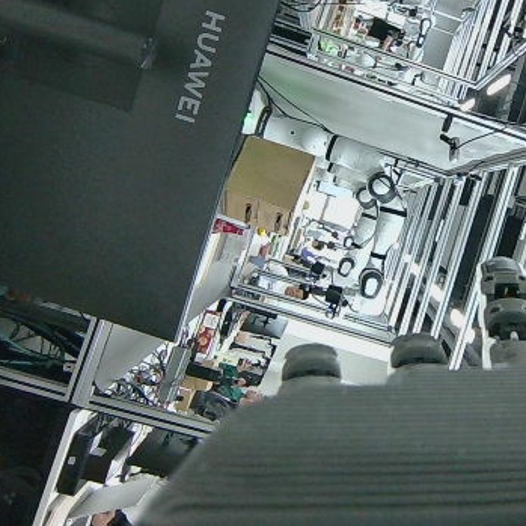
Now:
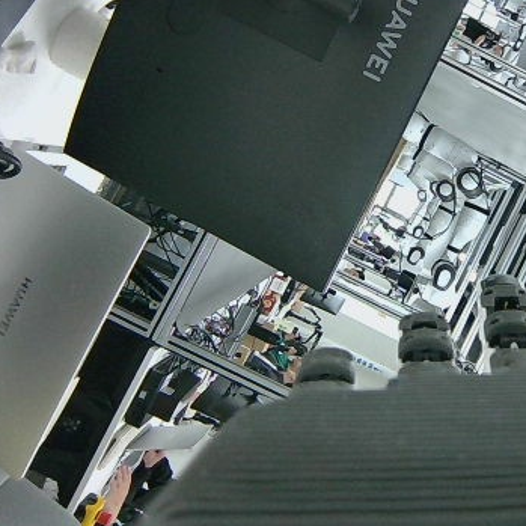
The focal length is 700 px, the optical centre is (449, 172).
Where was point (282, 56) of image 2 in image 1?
[90, 112]
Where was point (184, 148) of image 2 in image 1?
[6, 220]
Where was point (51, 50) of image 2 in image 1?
out of view
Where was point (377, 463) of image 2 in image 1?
on the gripper
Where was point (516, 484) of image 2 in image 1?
on the gripper
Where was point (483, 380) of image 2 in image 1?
on the gripper
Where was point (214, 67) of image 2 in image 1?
[22, 132]
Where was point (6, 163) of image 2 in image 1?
out of view
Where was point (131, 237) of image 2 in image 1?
out of view
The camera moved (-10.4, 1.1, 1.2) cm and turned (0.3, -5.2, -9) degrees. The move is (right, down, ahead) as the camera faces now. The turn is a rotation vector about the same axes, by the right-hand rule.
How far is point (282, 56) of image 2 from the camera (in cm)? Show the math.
Same point in image 1: (90, 112)
Lens distortion: small
Without the rotation = (90, 112) rotated by (-0.3, 5.2, 9) degrees = (180, 70)
Disparity in x = 180 - 282 = -102 px
Pixels from centre = 180 - 449 = -269 px
Depth = (focal length * move right - pixels from centre * move ahead) / disparity = (700 * (-10.4) - (-269) * 1.2) / (-102) = (-7280 - (-322.8)) / (-102) = -6957.2 / (-102) = 68.2 cm
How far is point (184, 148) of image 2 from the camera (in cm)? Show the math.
Same point in image 1: (6, 220)
Lens distortion: small
Without the rotation = (6, 220) rotated by (-0.3, 5.2, 9) degrees = (88, 160)
Disparity in x = 88 - 184 = -96 px
Pixels from centre = 88 - 449 = -361 px
Depth = (focal length * move right - pixels from centre * move ahead) / disparity = (700 * (-10.4) - (-361) * 1.2) / (-96) = (-7280 - (-433.2)) / (-96) = -6846.8 / (-96) = 71.3 cm
